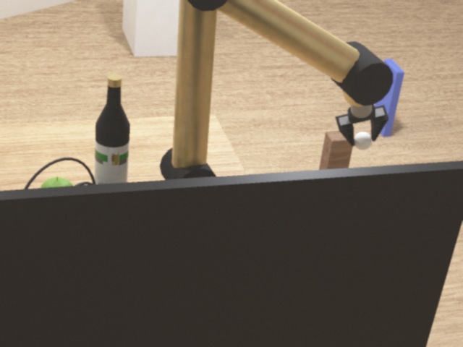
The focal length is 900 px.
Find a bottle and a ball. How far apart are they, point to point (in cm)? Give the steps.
Bottle: pixel (112, 137), depth ≈ 192.8 cm
Ball: pixel (362, 141), depth ≈ 208.0 cm
Gap in the image plane ≈ 56.1 cm
Depth gap = 208.0 − 192.8 = 15.2 cm
Total distance = √(gap in the image plane² + depth gap²) = √(56.1² + 15.2²) = 58.1 cm
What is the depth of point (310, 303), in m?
1.273
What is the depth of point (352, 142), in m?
2.079
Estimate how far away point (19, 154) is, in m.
2.163
